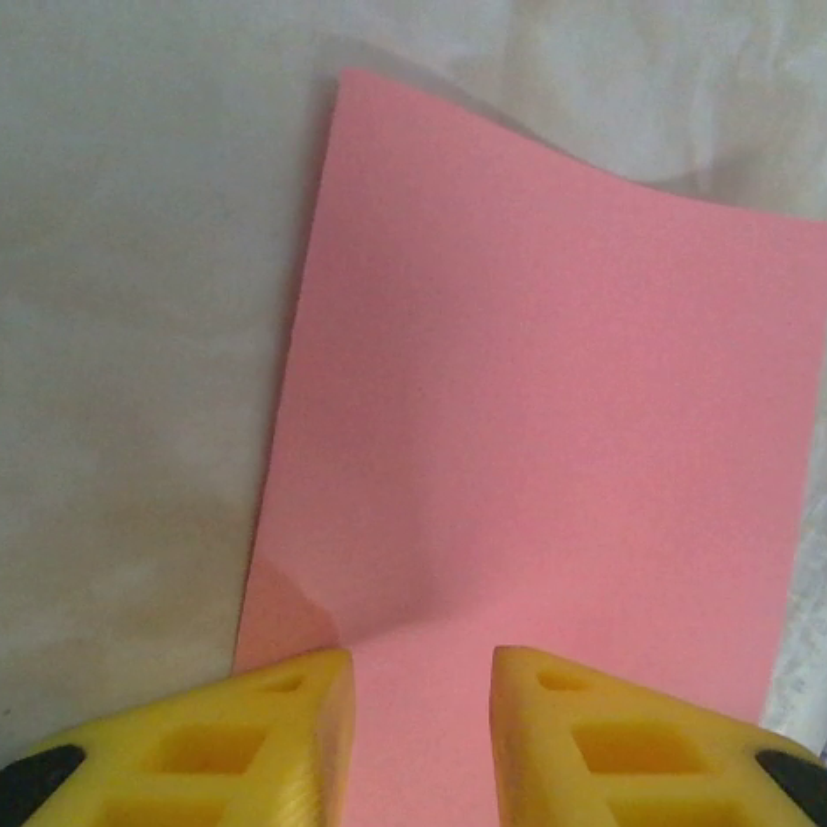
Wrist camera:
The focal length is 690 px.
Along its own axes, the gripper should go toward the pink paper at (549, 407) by 0.020 m to the right and 0.028 m up.
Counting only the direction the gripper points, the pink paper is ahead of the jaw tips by 0.027 m.
